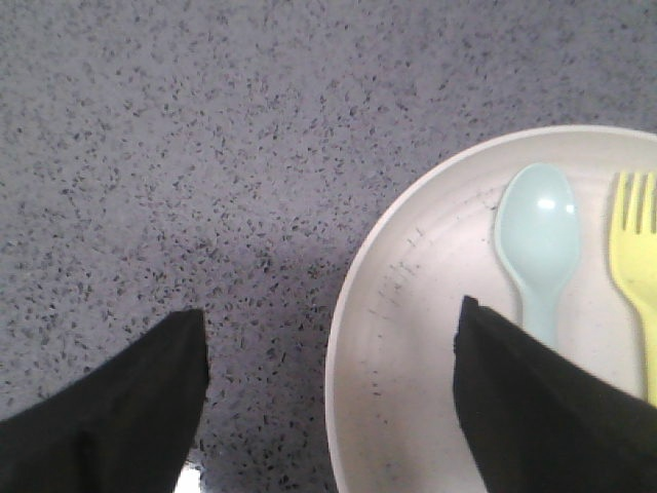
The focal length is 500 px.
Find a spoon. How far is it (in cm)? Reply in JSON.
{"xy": [537, 225], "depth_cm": 20.4}
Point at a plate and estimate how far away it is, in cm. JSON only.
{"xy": [427, 254], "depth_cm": 20.5}
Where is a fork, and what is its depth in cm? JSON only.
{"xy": [632, 231], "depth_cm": 20.5}
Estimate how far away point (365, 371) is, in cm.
18.7
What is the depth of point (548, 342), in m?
0.19
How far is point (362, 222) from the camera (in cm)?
21.6
